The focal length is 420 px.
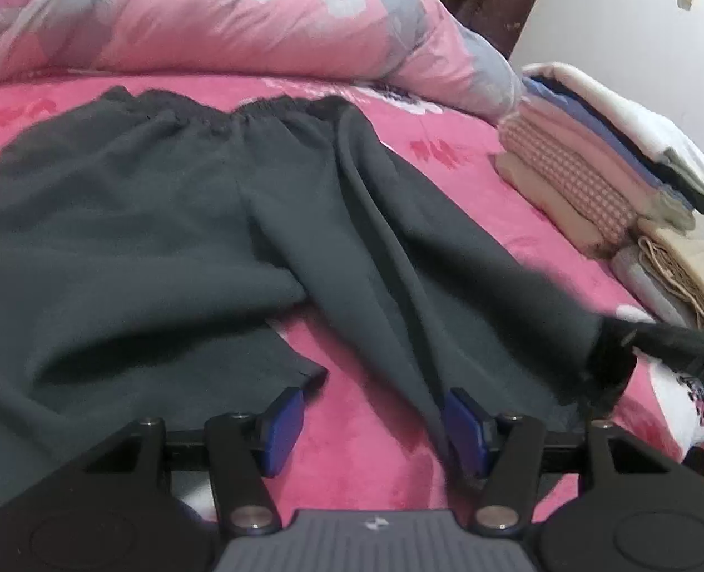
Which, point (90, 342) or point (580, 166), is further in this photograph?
point (580, 166)

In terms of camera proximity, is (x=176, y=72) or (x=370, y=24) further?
(x=370, y=24)

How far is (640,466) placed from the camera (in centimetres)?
6.8

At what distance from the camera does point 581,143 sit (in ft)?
1.62

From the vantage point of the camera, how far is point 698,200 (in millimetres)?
436

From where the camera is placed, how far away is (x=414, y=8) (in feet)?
2.41

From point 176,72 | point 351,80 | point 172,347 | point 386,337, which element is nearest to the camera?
point 172,347

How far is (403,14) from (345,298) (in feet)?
2.49

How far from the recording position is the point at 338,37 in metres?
0.66

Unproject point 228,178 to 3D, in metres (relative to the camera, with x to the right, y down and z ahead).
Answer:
(-0.102, -0.087, 0.321)

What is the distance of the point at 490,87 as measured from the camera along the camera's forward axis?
920 millimetres

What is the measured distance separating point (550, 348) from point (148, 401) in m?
0.21

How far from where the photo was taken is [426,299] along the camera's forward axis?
224 mm

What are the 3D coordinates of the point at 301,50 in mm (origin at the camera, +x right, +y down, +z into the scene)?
(-93, -415, 644)

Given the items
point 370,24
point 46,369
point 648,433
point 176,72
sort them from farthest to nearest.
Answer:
point 370,24
point 176,72
point 648,433
point 46,369

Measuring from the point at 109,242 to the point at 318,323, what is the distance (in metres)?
0.15

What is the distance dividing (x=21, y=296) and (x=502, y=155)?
2.254ft

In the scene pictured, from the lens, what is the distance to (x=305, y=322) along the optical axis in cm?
23.1

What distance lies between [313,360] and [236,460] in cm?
13.6

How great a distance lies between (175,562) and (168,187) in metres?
0.30

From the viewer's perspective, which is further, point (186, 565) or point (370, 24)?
point (370, 24)

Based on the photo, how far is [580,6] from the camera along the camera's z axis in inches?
52.22

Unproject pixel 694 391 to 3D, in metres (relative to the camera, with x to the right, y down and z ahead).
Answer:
(0.348, 0.106, 0.305)
